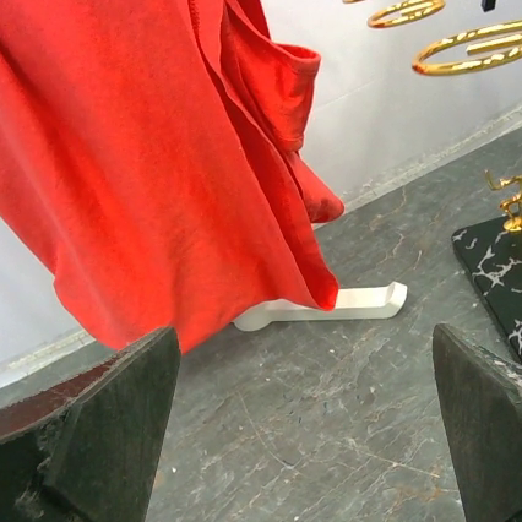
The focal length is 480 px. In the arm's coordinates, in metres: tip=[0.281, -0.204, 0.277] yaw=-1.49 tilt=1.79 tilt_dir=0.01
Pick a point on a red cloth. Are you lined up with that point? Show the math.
Red cloth: at (125, 115)
Where the gripper would land if lowered vertically: below the image
Gap right in the image ≈ -0.129 m
Gap up in the image ≈ 0.240 m
Image right, in the arm's axes = (cos(yaw), sin(yaw)) = (cos(-1.49), sin(-1.49)) = (0.081, -0.997)
Image up, in the arm's axes = (-sin(yaw), cos(yaw)) = (0.997, 0.081)
Move = gap right × image right + gap up × image up = -0.129 × (0.081, -0.997) + 0.240 × (0.997, 0.081) = (0.229, 0.148) m
New position = tip + move = (0.281, -0.204) + (0.229, 0.148) = (0.510, -0.056) m
Length of the move = √(0.229² + 0.148²) = 0.273 m
Lined up (within 0.02 m)? 0.273 ≥ 0.02, so no
